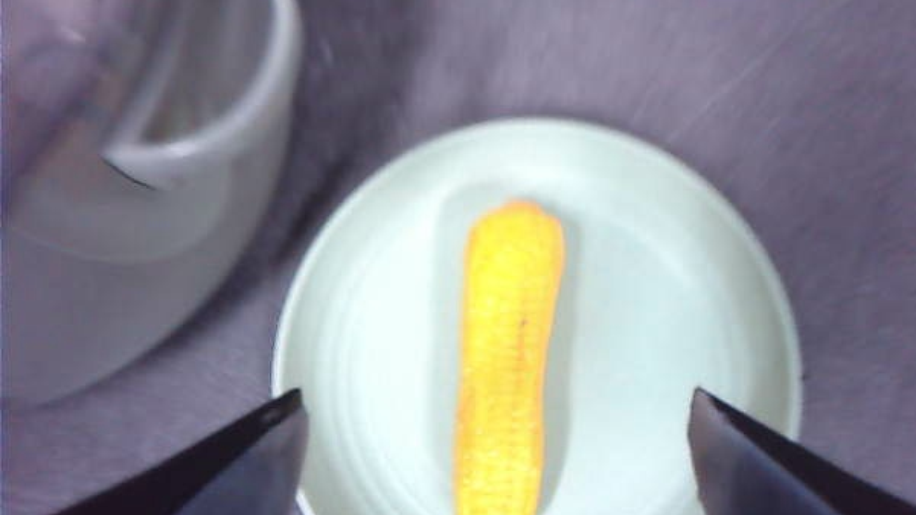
(1) how far do the fingers have to go forward to get to the corn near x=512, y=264
Roughly is fine. Spell it out.
Solution: Twelve centimetres
(2) Under 39 centimetres from my fingertips to the plate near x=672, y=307? (Y/N)
Solution: Y
